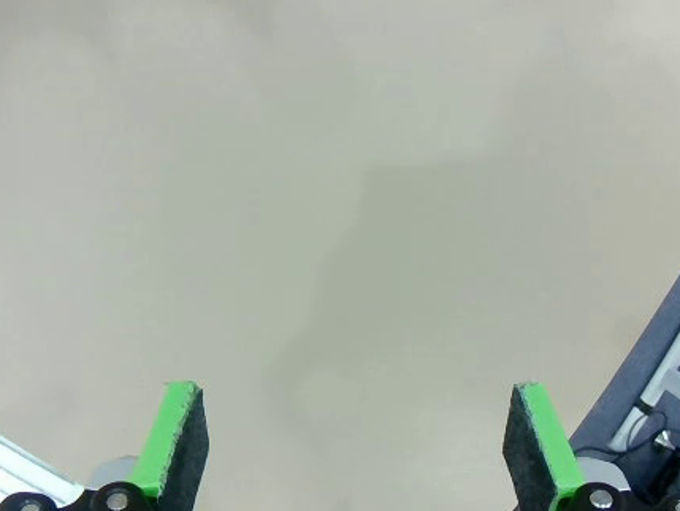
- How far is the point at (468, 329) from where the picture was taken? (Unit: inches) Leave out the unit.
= 13.5
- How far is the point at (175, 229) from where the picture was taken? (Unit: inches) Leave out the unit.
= 12.3
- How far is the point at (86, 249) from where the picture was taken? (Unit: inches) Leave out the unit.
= 12.2
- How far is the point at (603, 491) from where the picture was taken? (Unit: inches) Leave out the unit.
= 3.6
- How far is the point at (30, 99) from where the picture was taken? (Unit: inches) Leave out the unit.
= 11.3
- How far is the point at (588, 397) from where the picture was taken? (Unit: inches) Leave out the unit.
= 14.5
